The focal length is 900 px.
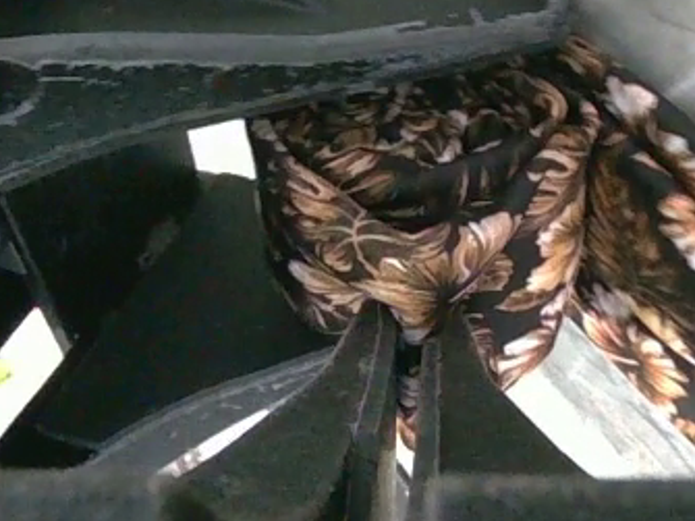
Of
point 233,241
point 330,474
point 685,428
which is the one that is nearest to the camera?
point 330,474

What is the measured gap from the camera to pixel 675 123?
0.420ft

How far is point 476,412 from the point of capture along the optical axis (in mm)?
95

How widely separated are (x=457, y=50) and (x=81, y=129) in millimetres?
51

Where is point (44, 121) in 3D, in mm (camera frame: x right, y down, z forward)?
(-37, -17, 115)

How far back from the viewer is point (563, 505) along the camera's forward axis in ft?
0.107

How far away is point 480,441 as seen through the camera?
0.087 metres

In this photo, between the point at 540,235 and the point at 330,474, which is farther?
the point at 540,235

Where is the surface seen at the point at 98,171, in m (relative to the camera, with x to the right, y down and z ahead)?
(-0.046, -0.017, 0.175)

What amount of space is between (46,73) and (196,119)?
20 millimetres

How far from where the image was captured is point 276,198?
0.140 metres

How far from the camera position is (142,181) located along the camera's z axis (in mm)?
188

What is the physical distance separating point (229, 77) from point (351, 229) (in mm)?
28

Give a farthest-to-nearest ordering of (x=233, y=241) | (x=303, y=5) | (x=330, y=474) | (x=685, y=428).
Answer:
1. (x=233, y=241)
2. (x=685, y=428)
3. (x=303, y=5)
4. (x=330, y=474)

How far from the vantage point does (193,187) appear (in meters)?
0.206

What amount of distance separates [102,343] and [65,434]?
2.0 centimetres

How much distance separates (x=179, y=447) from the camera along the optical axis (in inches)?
6.89

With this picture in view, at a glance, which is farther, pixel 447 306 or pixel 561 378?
pixel 561 378

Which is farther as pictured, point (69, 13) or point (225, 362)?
point (225, 362)

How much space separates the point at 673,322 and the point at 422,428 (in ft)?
0.233

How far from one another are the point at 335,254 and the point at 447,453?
5.7 cm

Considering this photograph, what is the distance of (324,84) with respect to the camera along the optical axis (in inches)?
4.87

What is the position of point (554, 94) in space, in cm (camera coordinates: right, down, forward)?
(3.2, -2.5, 13.5)
